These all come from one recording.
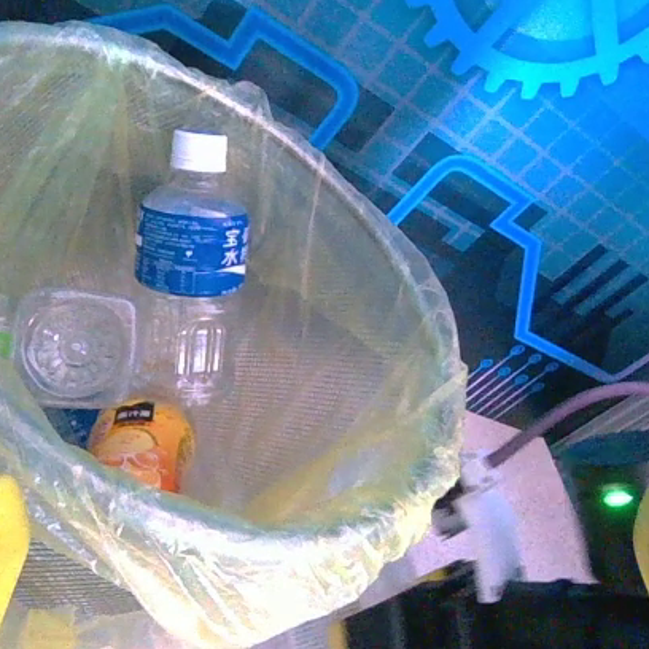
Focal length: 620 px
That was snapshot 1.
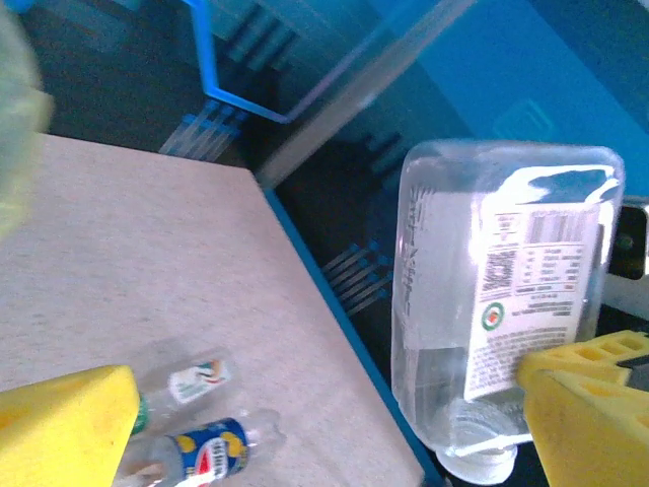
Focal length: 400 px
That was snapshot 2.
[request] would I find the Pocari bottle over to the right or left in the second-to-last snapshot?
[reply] left
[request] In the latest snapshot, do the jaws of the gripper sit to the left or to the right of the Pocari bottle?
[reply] left
